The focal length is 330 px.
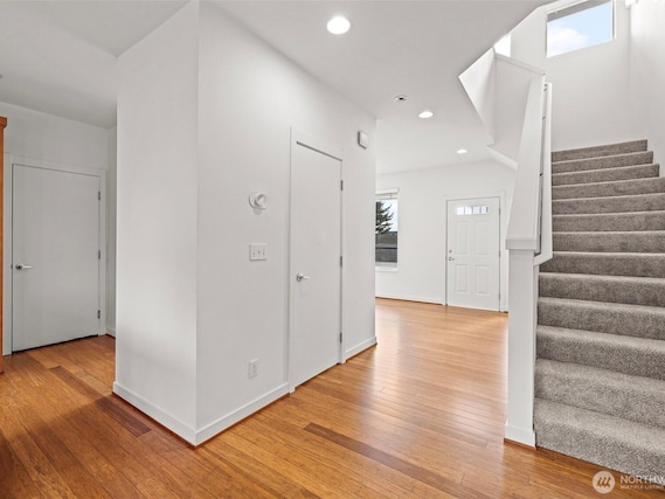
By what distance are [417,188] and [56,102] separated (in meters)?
5.73

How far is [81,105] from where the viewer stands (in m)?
3.49

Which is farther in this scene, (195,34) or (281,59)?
(281,59)

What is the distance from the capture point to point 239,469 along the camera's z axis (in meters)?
1.75

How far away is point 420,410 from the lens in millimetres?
2386

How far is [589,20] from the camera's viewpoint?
205 inches

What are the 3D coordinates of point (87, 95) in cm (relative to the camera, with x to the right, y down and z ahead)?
(-247, -155, 324)

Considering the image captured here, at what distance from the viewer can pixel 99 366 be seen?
317 cm

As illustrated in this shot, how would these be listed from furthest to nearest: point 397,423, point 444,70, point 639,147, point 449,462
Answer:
point 639,147, point 444,70, point 397,423, point 449,462

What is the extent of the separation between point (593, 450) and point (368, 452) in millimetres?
1198

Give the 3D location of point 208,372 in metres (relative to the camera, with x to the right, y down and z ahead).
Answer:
(-0.77, 0.76, 2.01)

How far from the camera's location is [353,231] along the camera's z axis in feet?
11.5

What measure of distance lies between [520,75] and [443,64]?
240 centimetres

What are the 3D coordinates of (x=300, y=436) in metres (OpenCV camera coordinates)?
(-0.20, 1.17, 2.05)

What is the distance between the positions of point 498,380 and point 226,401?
2291 millimetres

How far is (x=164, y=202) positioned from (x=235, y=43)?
1161 millimetres

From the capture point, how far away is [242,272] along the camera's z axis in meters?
2.23

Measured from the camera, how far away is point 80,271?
4012mm

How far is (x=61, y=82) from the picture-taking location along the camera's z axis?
2.98 metres

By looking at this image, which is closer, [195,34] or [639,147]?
[195,34]

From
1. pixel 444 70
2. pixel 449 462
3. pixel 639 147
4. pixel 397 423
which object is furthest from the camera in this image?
pixel 639 147

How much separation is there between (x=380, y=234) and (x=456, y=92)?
4287 mm

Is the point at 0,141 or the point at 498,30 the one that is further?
the point at 0,141
